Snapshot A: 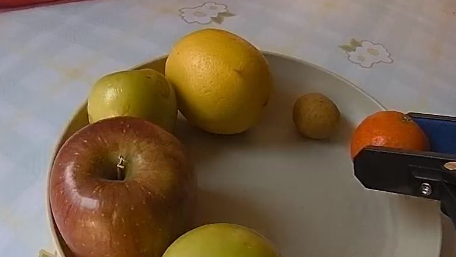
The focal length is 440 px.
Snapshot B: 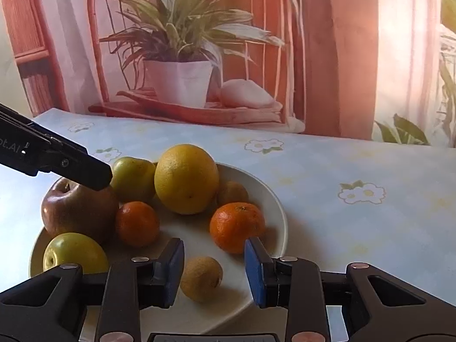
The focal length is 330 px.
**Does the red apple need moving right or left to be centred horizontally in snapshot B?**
right

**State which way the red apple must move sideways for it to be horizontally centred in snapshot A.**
right

